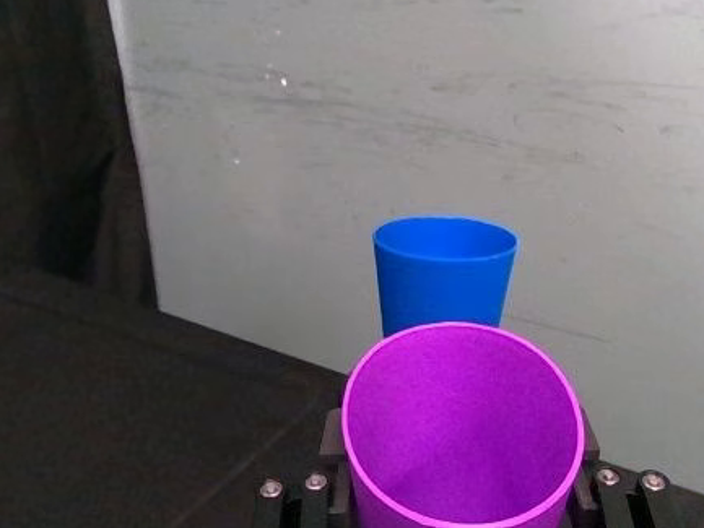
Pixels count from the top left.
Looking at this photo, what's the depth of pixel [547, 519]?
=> 12.3 cm or so.
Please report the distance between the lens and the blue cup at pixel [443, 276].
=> Somewhere near 25.7 cm.
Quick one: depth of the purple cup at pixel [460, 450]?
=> It's roughly 17.4 cm from the lens.
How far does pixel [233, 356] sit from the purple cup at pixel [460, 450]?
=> It's about 38.8 cm.
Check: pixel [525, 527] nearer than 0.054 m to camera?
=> No.
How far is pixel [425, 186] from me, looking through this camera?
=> 73.6 cm, roughly.
